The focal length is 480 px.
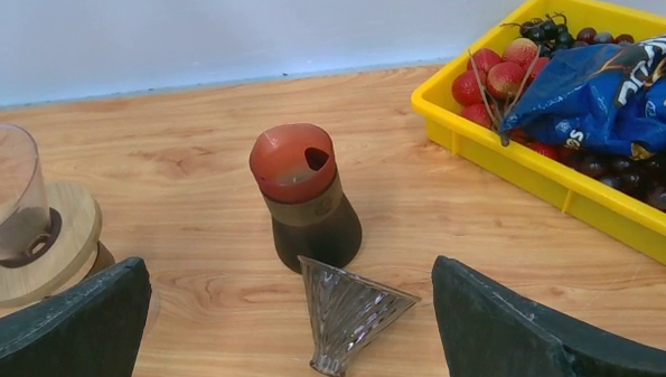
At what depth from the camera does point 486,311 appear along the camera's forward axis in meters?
0.110

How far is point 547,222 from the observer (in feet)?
1.554

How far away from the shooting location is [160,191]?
1.933 ft

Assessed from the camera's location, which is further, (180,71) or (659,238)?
(180,71)

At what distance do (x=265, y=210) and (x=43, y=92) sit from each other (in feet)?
1.721

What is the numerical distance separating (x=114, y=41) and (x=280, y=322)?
0.513 metres

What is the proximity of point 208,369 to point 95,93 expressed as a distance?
0.561 m

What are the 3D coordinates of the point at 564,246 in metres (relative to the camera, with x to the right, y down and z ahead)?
(0.210, 0.054, 0.454)

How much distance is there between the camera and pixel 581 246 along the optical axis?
452 mm

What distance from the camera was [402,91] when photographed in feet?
2.078

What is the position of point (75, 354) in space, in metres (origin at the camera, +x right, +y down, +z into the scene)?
(-0.054, 0.035, 0.094)

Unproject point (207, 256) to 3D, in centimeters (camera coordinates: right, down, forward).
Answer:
(-13.7, 7.4, 51.0)

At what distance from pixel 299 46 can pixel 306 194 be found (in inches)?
14.11

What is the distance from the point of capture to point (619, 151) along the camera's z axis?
424 mm

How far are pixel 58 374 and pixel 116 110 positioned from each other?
711 millimetres

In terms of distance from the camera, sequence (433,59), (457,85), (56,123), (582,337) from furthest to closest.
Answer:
(56,123) > (433,59) > (457,85) > (582,337)

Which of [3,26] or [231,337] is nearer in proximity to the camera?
[231,337]

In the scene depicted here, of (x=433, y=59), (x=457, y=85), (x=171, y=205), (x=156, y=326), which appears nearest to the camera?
(x=156, y=326)

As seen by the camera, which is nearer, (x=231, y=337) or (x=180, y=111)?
(x=231, y=337)

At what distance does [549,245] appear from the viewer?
458 millimetres

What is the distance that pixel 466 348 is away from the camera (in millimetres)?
121

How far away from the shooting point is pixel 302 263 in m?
0.399

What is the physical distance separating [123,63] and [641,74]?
2.180ft
